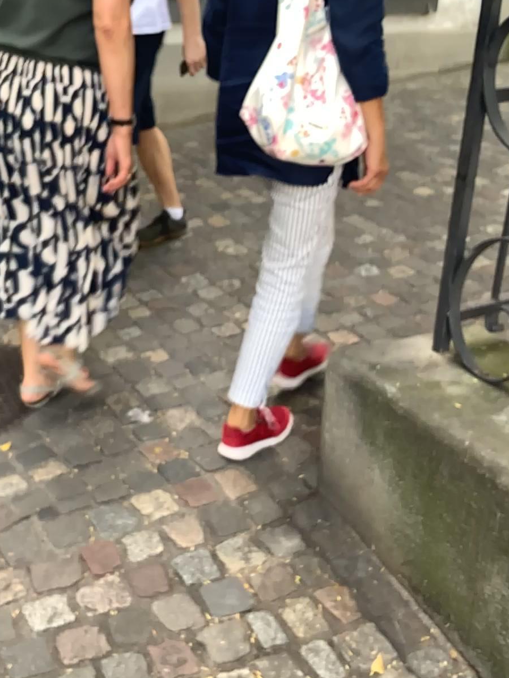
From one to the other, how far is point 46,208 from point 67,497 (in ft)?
2.41

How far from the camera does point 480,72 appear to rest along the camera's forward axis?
1.89 m

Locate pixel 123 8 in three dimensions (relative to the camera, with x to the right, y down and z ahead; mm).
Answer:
(-348, -874, 2420)

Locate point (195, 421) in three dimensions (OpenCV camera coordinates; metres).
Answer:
(-0.17, 0.23, 2.59)

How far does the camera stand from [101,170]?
2.32m

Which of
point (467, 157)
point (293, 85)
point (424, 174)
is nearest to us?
point (293, 85)

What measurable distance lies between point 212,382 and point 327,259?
1.10 meters

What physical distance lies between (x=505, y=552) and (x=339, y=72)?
101 cm

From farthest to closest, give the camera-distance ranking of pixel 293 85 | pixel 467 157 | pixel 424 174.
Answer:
pixel 424 174 → pixel 467 157 → pixel 293 85

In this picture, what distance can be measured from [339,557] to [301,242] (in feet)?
2.44

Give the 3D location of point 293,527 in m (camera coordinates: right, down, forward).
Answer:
(0.09, 0.45, 2.20)

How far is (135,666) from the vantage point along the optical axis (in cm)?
179

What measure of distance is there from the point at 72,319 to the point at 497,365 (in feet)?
3.64

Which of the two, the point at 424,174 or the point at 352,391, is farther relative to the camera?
the point at 424,174

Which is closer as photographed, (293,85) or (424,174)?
(293,85)

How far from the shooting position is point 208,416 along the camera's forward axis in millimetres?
2604

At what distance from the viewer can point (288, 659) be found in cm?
185

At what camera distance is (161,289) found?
11.1 feet

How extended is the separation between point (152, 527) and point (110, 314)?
1.18 meters

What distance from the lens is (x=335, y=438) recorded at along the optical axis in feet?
7.23

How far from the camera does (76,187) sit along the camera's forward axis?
7.52ft

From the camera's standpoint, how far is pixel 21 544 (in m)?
2.09
